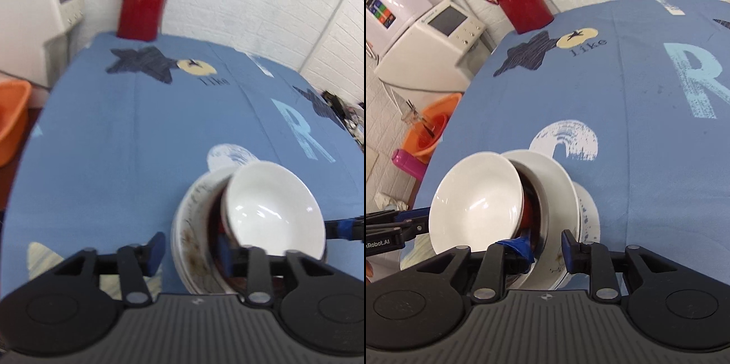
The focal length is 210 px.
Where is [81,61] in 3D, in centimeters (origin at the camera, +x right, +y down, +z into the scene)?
(-25.7, -29.7, 41.0)

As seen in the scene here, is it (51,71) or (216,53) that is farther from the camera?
(216,53)

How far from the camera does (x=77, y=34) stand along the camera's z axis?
0.552m

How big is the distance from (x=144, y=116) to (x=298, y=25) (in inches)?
32.16

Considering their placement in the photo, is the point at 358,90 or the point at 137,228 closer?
the point at 137,228

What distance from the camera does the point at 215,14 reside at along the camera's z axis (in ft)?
1.902

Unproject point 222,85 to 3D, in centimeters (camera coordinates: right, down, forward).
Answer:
(9.3, -23.2, 46.0)

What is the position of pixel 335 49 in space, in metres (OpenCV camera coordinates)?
(0.740, -0.672, 0.662)

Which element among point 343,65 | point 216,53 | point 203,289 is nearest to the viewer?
point 203,289

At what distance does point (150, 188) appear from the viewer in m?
0.261

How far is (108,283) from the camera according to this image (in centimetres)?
18.3

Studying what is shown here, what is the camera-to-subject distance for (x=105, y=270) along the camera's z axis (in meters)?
0.090

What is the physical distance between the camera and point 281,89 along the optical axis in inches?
22.11

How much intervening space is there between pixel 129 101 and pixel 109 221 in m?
0.225

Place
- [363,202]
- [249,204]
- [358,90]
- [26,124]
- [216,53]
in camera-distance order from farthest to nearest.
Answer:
1. [358,90]
2. [216,53]
3. [26,124]
4. [363,202]
5. [249,204]

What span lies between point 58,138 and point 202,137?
22.9cm

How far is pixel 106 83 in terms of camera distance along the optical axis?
0.368 metres

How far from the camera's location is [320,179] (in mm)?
357

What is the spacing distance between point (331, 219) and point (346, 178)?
173 mm

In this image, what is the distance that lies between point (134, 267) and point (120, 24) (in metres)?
0.695

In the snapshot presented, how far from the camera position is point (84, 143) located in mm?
276

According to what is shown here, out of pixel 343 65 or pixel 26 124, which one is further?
pixel 343 65

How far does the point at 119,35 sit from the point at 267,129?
1.779ft
